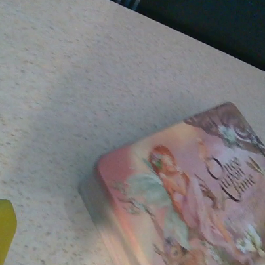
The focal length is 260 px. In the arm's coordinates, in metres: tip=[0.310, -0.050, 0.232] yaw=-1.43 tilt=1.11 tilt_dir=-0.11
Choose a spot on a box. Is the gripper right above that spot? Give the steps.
Box: pixel (202, 193)
Spot straight below the gripper: (45, 260)
Offset right in the image ≈ 0.141 m
Offset up in the image ≈ 0.066 m
Image right, in the arm's axes = (cos(yaw), sin(yaw)) = (cos(-1.43), sin(-1.43)) = (0.140, -0.990)
Image up, in the arm's axes = (-sin(yaw), cos(yaw)) = (0.990, 0.140)
Move = offset right * image right + offset up * image up = 0.141 * (0.140, -0.990) + 0.066 * (0.990, 0.140) = (0.085, -0.130) m
Target = tip + move = (0.310, -0.050) + (0.085, -0.130) = (0.395, -0.180) m
Length of the move = sqrt(0.085^2 + (-0.130)^2) = 0.155 m
Lined up (within 0.02 m)? 0.155 >= 0.02, so no
